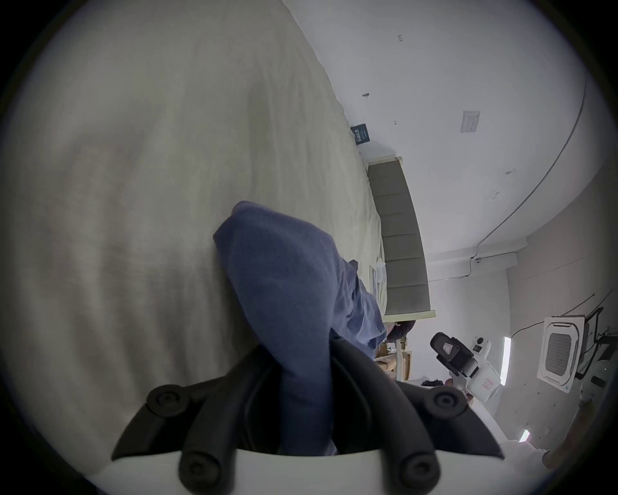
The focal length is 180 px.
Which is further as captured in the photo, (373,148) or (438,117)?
(373,148)

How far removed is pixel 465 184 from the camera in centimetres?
146.3

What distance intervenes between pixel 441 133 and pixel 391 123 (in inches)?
17.12

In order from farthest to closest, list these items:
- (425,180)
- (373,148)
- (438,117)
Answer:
(425,180) → (373,148) → (438,117)

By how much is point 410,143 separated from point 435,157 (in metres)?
0.317

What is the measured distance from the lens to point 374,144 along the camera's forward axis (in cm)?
120.0

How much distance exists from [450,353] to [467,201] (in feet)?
8.113

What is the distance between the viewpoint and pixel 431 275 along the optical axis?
3839 mm

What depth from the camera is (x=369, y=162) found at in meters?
1.321

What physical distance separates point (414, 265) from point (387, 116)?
987 millimetres

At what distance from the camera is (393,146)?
1.197m

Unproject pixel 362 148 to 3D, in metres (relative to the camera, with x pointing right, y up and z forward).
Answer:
(0.411, 0.773, 1.250)

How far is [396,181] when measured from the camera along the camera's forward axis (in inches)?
46.79

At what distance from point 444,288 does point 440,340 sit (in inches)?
180.22

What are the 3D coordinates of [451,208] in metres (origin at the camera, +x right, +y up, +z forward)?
(1.938, 0.539, 1.965)

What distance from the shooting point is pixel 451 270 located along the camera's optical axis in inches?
143.65

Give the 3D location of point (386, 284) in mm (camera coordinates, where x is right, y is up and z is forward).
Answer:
(451, -212, 1003)

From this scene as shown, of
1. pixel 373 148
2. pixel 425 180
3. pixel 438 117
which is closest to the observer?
pixel 438 117

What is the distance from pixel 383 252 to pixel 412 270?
210 mm

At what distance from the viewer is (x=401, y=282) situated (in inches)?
38.94

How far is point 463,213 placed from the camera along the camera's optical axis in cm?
202.4

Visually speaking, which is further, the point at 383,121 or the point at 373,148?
the point at 373,148
